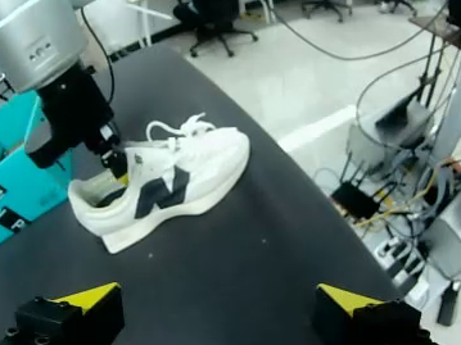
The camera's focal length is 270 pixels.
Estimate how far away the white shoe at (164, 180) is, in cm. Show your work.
Actual size ≈ 13.2 cm
Edges: (136, 143), (190, 215)
Size in pixels = √((190 - 136)² + (215 - 143)²) = 90 px
Distance from the camera = focal length × actual size / size in pixels = 270 × 13.2 / 90 = 39.6 cm
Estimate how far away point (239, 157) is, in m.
0.413
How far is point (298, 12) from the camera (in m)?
2.835
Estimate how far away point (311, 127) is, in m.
1.558
